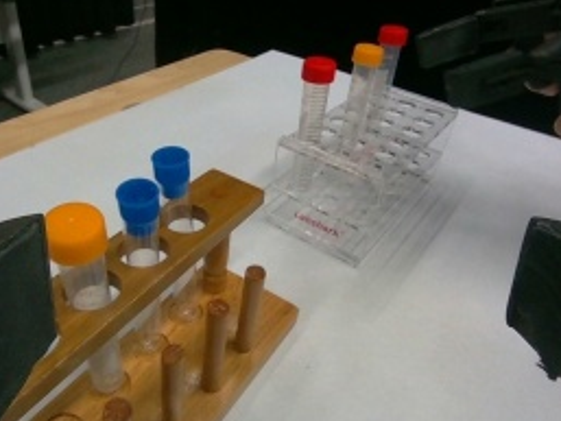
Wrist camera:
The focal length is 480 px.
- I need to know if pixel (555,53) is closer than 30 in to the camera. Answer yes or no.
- yes
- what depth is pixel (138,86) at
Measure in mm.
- 594 mm
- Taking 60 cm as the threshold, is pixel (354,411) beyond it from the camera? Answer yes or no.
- no
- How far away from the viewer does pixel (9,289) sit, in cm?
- 7.0 cm
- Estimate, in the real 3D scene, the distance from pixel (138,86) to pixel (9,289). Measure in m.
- 0.569 m
